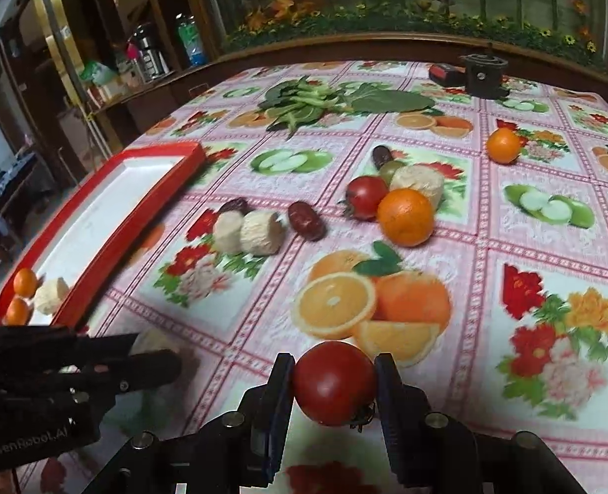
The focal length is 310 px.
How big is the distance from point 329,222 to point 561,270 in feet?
0.546

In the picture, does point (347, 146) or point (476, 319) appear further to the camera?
point (347, 146)

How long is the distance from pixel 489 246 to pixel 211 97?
0.578 meters

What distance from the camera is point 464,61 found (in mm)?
330

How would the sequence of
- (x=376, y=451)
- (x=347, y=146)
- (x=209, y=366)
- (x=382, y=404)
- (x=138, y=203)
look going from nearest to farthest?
1. (x=382, y=404)
2. (x=376, y=451)
3. (x=209, y=366)
4. (x=138, y=203)
5. (x=347, y=146)

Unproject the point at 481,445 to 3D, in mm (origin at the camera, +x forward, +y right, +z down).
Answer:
(57, 46, 51)

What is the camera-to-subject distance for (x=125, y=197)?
339 mm

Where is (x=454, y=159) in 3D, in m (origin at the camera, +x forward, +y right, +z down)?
(0.248, 0.134, -0.084)

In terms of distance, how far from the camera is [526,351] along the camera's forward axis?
122 millimetres

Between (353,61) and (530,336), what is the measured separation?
57.0cm

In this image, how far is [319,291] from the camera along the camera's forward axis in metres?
0.180

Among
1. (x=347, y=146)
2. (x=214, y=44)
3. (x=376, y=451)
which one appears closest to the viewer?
(x=376, y=451)

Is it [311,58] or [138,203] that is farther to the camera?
[311,58]

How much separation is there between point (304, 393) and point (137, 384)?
0.083m

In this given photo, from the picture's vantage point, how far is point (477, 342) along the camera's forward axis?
0.442 ft

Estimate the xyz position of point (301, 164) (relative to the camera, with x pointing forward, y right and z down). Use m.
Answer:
(0.282, -0.004, -0.078)

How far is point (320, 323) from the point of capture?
0.541ft

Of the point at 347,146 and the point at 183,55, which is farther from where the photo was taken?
the point at 183,55

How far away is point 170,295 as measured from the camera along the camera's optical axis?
20.6 cm

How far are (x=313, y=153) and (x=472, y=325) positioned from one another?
0.216 m

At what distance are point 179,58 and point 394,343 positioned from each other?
1.719 meters

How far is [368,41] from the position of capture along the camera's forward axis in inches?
38.44

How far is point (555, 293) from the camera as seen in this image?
5.44 inches
